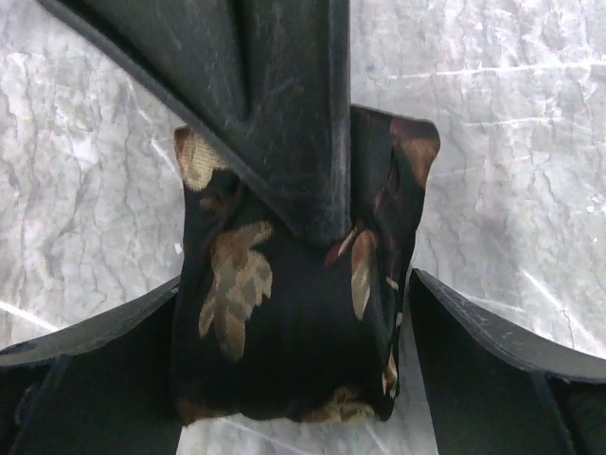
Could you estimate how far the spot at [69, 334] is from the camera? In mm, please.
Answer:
That's 88 mm.
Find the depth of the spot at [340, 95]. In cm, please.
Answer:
Its depth is about 8.9 cm.
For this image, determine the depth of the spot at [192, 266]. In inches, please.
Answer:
Looks like 4.0 in.
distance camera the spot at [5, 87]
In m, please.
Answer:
0.185 m, roughly.
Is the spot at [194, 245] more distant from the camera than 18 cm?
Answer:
no
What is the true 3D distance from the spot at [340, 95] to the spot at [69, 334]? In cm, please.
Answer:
Around 7.6 cm.
